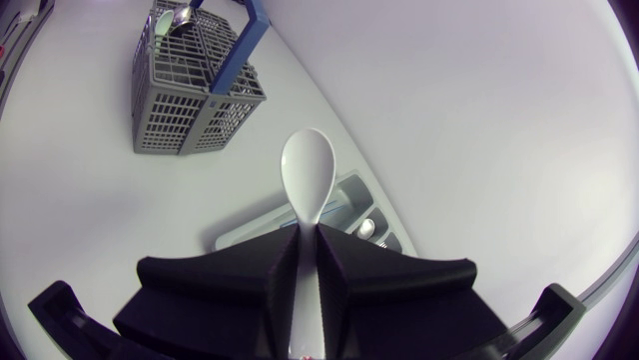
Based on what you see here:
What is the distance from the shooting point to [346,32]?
70.8 centimetres

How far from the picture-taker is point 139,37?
303 millimetres

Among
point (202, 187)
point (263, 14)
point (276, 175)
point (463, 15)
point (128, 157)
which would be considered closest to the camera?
point (263, 14)

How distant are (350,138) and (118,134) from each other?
649 mm

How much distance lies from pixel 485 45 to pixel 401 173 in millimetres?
500

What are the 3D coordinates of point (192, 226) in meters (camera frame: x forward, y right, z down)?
(0.238, -0.140, 0.068)

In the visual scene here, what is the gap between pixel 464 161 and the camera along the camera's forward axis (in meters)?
0.551

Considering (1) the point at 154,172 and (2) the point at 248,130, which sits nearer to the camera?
(1) the point at 154,172

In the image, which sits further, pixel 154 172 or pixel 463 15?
pixel 463 15

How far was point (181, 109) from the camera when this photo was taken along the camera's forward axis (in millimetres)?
203

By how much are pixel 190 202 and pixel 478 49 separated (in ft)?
2.584

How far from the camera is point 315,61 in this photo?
800mm

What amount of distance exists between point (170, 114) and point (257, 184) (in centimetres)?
18.1

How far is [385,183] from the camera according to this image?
2.312 feet

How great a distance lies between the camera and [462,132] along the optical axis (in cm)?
54.4

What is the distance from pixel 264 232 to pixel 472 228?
2.030ft

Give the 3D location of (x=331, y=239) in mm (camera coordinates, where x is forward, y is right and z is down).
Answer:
(76, 7, 24)

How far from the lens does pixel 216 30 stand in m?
0.276

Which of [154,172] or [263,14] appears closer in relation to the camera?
[263,14]

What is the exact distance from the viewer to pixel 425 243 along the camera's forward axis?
0.641 meters

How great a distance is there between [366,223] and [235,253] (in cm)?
42.9

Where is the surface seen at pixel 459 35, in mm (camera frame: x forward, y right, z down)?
(489, 453, -404)

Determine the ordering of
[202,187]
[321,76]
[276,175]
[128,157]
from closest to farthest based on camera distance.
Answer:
[128,157]
[202,187]
[276,175]
[321,76]
